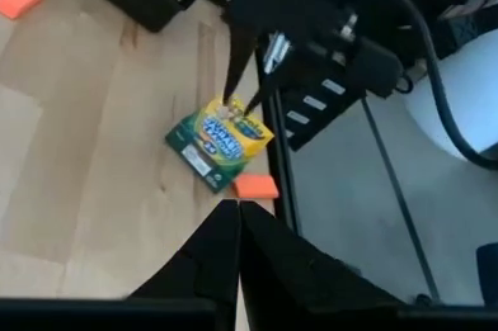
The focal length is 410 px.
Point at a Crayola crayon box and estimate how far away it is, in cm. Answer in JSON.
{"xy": [216, 137], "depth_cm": 39.0}
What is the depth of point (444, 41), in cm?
63.5
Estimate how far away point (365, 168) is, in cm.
234.7
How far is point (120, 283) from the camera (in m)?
0.28
